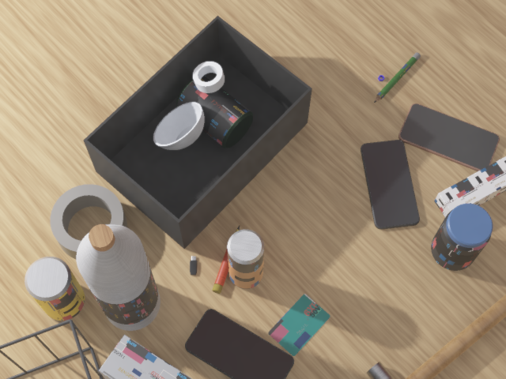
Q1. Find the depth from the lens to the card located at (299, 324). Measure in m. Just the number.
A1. 1.36

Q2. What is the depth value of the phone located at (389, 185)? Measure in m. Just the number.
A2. 1.44

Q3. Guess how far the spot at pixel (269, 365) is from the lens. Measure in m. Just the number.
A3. 1.33

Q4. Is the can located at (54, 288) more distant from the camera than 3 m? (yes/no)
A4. No

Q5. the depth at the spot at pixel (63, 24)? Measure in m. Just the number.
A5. 1.56

